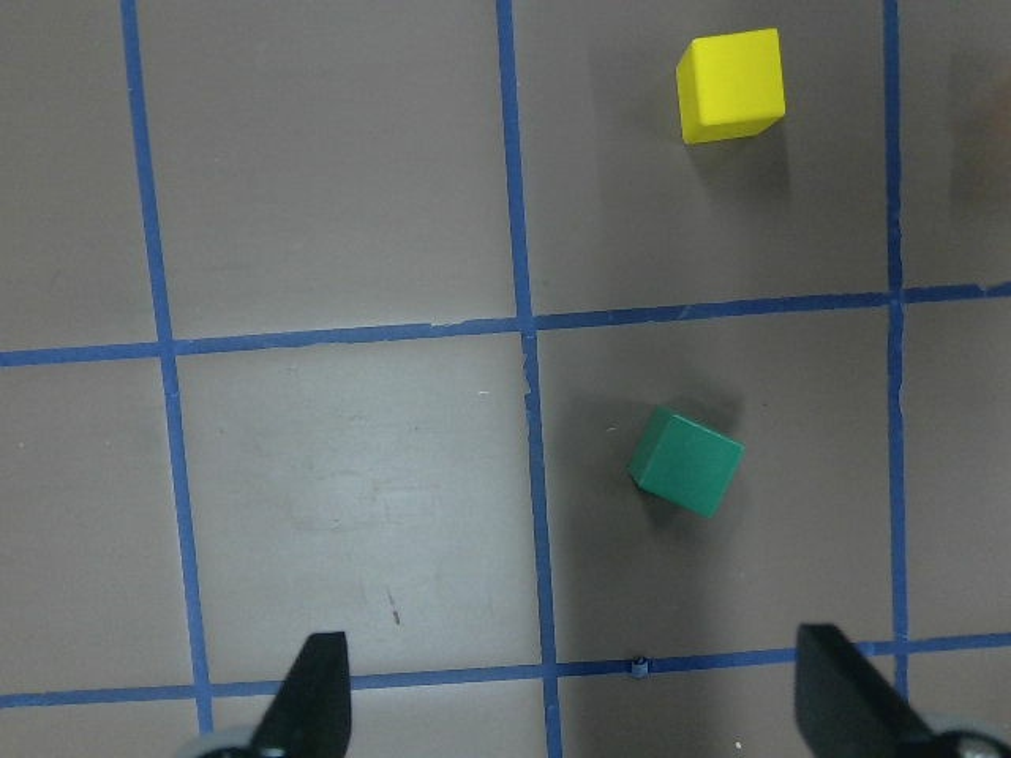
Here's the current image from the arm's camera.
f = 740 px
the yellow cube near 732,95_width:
59 millimeters
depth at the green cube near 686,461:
441 millimeters
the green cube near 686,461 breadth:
60 millimeters
